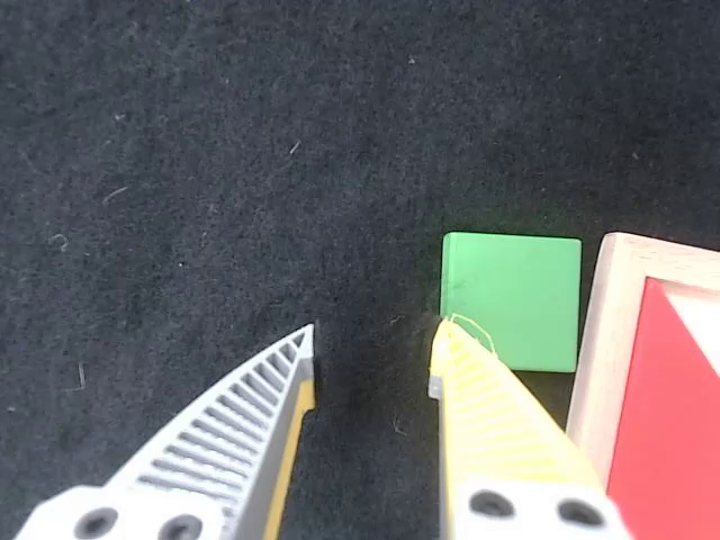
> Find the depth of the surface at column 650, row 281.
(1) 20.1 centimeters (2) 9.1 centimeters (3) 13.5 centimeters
(3) 13.5 centimeters
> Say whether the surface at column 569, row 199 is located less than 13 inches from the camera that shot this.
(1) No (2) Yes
(2) Yes
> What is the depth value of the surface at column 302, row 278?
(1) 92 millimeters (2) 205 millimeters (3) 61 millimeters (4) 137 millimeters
(4) 137 millimeters
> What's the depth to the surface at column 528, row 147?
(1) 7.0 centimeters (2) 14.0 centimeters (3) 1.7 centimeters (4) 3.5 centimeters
(2) 14.0 centimeters
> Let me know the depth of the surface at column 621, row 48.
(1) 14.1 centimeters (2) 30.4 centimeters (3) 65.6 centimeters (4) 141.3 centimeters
(1) 14.1 centimeters
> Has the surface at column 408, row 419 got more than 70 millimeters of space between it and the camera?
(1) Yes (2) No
(1) Yes
